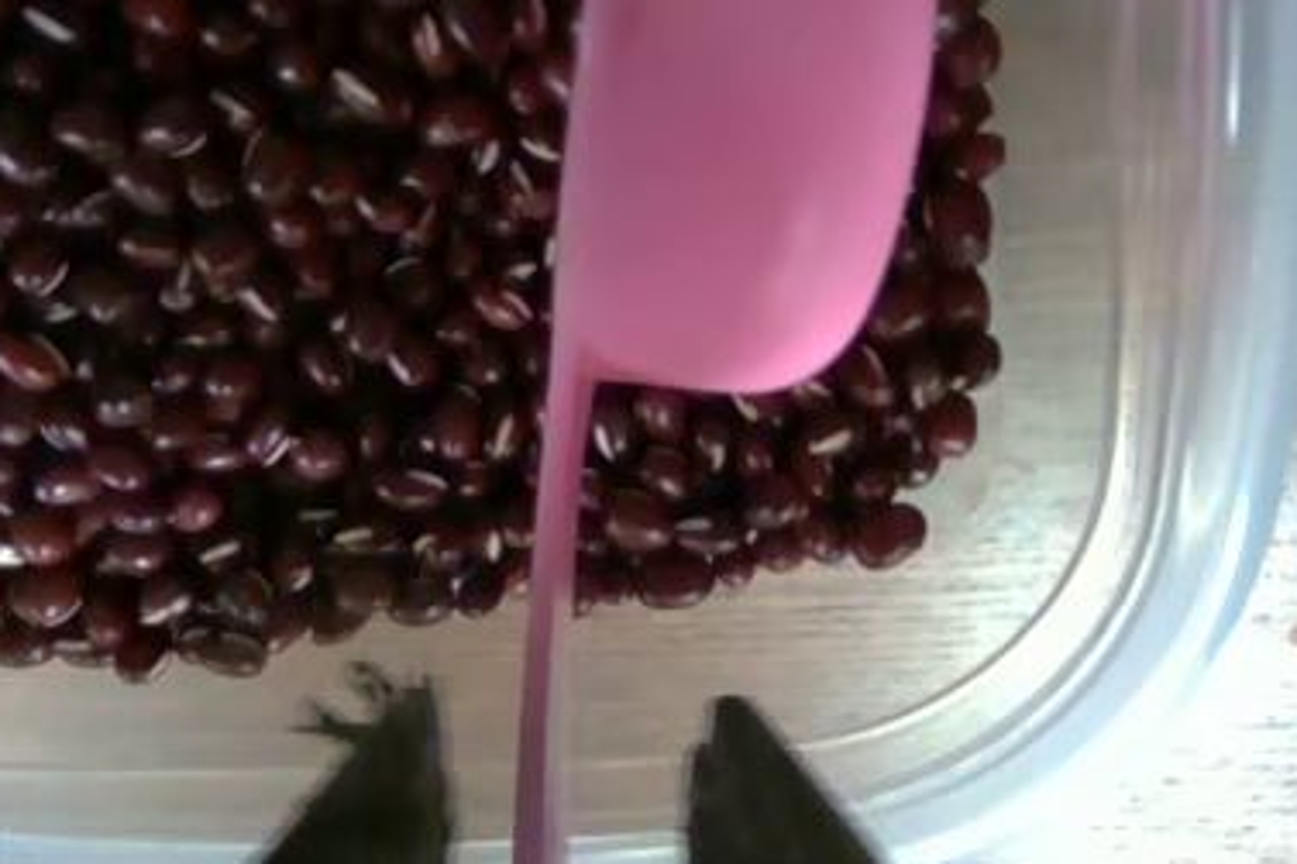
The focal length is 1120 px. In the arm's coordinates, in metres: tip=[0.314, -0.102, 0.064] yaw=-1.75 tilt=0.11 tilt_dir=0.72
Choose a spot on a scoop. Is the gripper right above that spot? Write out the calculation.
Scoop: pixel (755, 36)
Spot straight below the gripper: (605, 569)
Error right in the picture ≈ 0.012 m
Error up in the picture ≈ 0.058 m
Picture right, in the arm's axes = (cos(yaw), sin(yaw)) = (cos(-1.75), sin(-1.75)) = (-0.178, -0.984)
Picture up, in the arm's axes = (-sin(yaw), cos(yaw)) = (0.984, -0.178)
Move = error right * picture right + error up * picture up = 0.012 * (-0.178, -0.984) + 0.058 * (0.984, -0.178) = (0.055, -0.022) m
New position = tip + move = (0.314, -0.102) + (0.055, -0.022) = (0.369, -0.124) m
Distance to move = sqrt(0.055^2 + (-0.022)^2) = 0.059 m
Lined up (within 0.02 m)? 0.059 >= 0.02, so no
